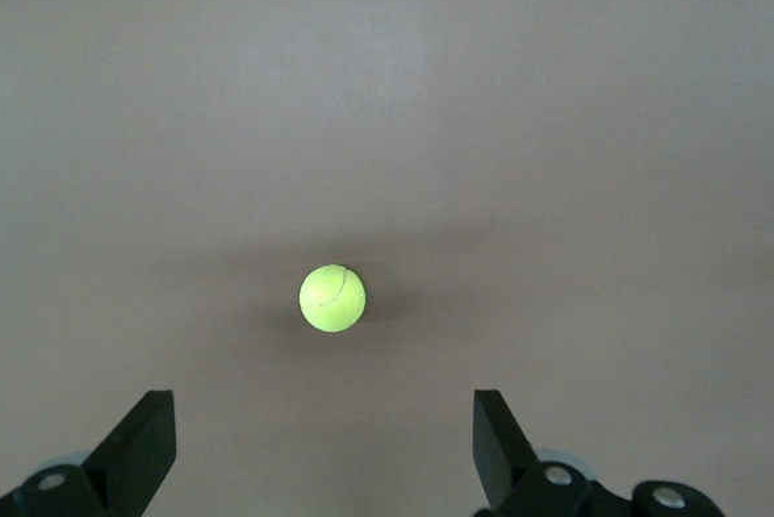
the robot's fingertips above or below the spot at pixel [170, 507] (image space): above
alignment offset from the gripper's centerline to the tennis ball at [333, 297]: left by 15mm and down by 59mm
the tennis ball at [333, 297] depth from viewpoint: 510mm
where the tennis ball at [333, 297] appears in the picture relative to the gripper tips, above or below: above
